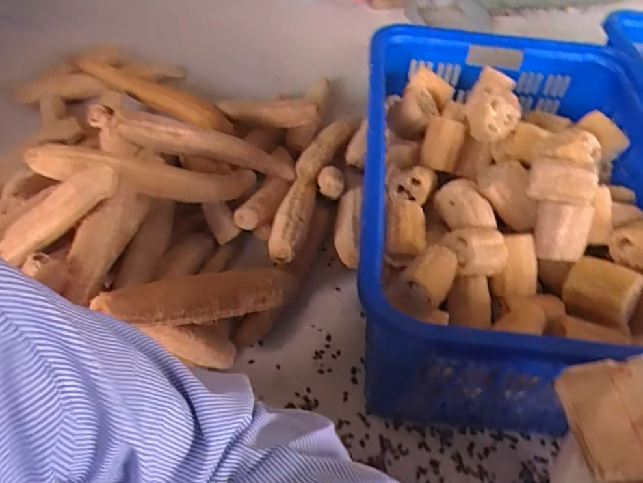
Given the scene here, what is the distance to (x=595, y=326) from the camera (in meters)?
0.760

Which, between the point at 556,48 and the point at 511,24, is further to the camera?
the point at 511,24

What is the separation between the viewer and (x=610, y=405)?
1.378 feet

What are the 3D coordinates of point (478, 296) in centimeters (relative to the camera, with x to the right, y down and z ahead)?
(24.7, 8.7, 77.9)

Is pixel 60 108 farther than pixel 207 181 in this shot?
Yes

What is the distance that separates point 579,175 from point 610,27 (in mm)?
651

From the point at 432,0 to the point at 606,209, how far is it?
1506mm

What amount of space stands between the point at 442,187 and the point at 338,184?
0.333m

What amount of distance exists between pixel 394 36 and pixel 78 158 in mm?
713

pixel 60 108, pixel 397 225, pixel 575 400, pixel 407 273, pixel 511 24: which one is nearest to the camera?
pixel 575 400

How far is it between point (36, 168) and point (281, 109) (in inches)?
24.01

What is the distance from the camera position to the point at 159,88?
1.439 metres

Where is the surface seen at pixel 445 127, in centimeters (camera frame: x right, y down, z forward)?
(21.8, -20.2, 87.4)

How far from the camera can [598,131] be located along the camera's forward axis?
99.6 centimetres

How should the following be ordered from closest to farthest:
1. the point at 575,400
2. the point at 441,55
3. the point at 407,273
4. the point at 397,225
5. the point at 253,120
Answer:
the point at 575,400 < the point at 407,273 < the point at 397,225 < the point at 441,55 < the point at 253,120

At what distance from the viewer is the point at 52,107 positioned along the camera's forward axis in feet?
5.043

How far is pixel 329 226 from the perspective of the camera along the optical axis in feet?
3.941

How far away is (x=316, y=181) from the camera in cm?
119.2

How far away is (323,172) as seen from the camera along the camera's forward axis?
46.20 inches

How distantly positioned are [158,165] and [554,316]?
75.9 centimetres

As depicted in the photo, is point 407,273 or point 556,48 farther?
point 556,48

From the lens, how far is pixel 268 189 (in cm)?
116.4

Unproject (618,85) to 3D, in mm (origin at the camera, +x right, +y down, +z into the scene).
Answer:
(672, -352, 1116)
